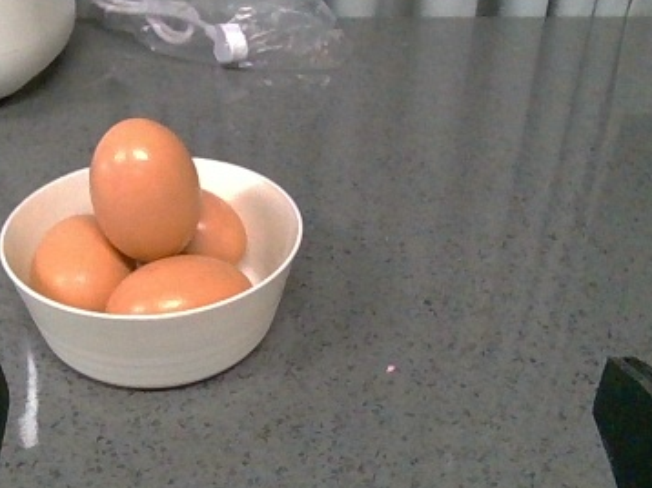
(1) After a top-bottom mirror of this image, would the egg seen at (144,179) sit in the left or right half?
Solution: left
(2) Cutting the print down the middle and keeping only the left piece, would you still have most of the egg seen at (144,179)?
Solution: yes
